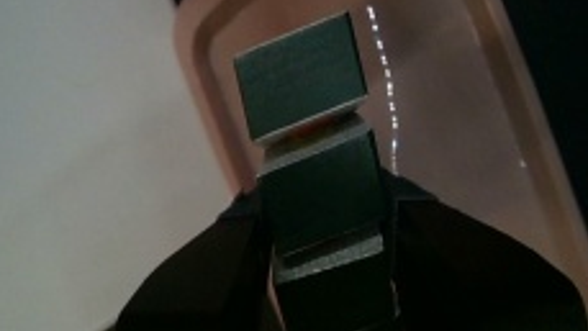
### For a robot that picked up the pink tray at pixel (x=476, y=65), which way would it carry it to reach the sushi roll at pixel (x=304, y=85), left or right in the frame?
left

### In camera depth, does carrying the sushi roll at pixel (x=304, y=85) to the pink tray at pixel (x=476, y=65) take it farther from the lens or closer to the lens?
farther

